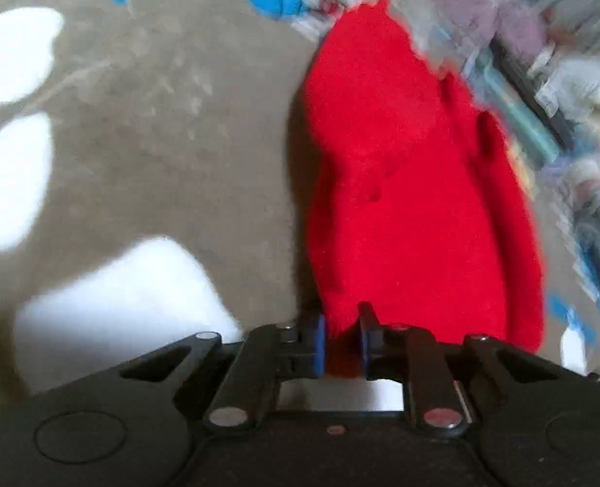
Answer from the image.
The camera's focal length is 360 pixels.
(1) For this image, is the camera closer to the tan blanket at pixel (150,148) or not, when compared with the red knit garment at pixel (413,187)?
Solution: Yes
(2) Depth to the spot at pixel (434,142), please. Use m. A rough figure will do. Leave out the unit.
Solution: 0.27
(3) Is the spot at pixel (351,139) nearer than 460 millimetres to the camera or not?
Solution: Yes
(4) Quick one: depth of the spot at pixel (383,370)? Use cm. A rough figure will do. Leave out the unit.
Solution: 9
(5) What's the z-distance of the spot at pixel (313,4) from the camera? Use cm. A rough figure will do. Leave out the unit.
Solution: 31
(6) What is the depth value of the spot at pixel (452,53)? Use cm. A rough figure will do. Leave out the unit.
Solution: 62
